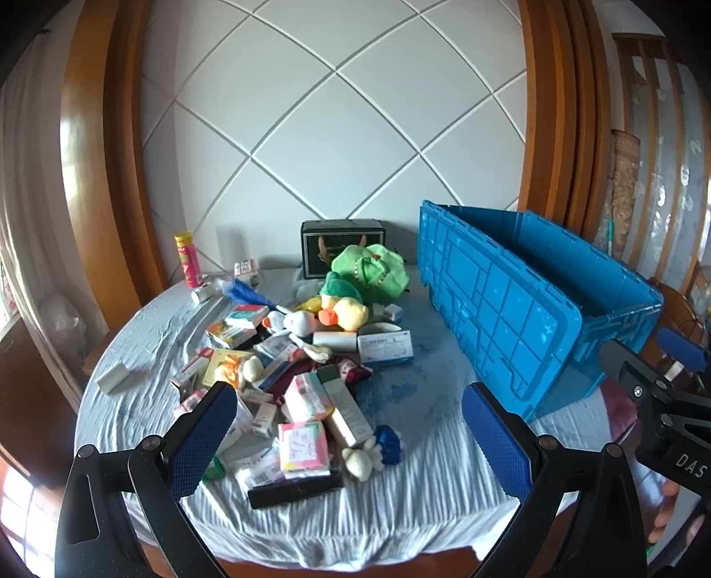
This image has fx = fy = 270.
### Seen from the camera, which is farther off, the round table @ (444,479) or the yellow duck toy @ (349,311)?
yellow duck toy

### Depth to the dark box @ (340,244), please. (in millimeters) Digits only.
864

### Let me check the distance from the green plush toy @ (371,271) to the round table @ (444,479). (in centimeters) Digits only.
54.8

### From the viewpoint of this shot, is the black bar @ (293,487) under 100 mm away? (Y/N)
N

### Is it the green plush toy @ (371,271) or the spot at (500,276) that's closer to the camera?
spot at (500,276)

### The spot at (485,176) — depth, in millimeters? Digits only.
882

